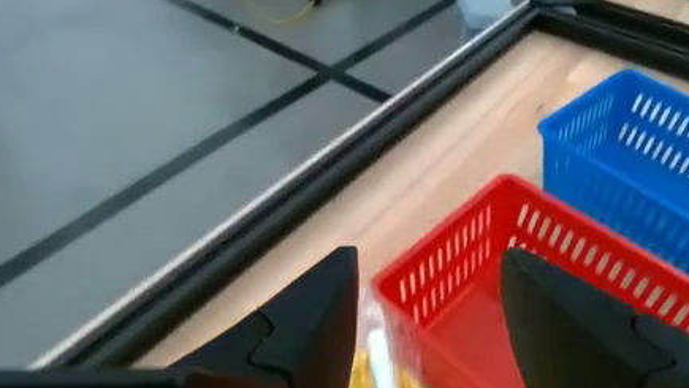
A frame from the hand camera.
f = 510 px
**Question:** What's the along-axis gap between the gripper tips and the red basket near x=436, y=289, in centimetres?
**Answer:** 14.1cm

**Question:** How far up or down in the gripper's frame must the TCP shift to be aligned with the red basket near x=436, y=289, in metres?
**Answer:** down 0.089m

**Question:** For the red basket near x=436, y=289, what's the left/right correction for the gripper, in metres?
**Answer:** right 0.016m

